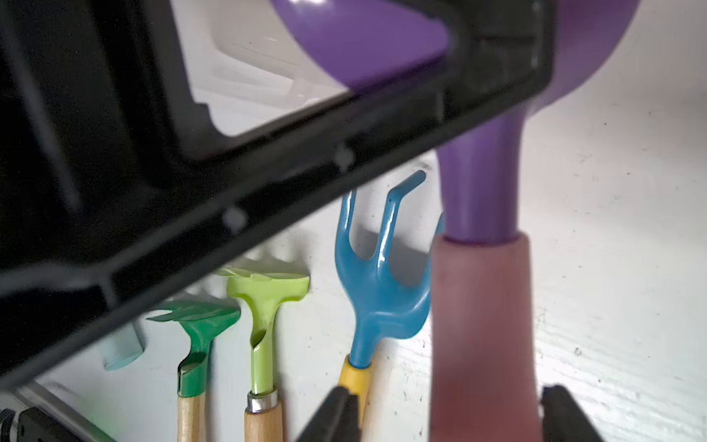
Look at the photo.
Tell me the distance between the camera and point (314, 384). (Unit: cm) Digits only.
=> 30.2
How far is point (232, 314) from me, looking through this camera, in cm? Digits only.
=> 33.1
Need depth of point (567, 276) from the camera. (Unit: cm) Digits only.
=> 20.0
Need the closer of point (306, 316) and point (621, 166) to the camera.
=> point (621, 166)
What distance separates point (150, 423) from the camera, in cm? Digits only.
=> 40.4
Are the camera and point (40, 416) more than 90 centimetres apart? Write 1 for yes and 0 for no.
=> 0
